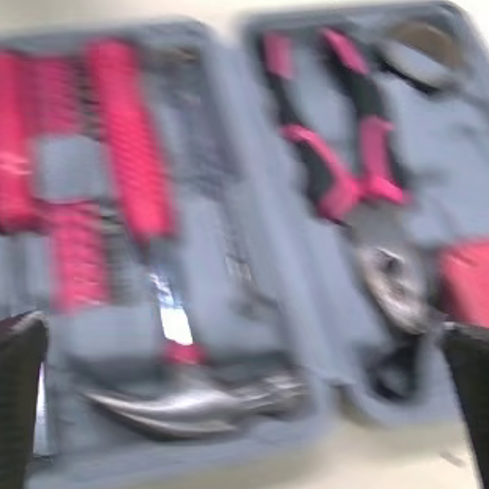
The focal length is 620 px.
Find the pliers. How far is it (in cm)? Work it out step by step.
Position in the image: (363, 197)
Opposite edges: (306, 195), (401, 165)
Span in pixels = √((401 - 306)² + (195 - 165)²) = 100 px
Actual span ≈ 4.4 cm
Distance = focal length · actual span / span in pixels = 620 · 4.4 / 100 = 27.3 cm
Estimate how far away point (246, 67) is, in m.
0.28
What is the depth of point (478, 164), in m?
0.27
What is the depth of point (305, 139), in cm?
26.3
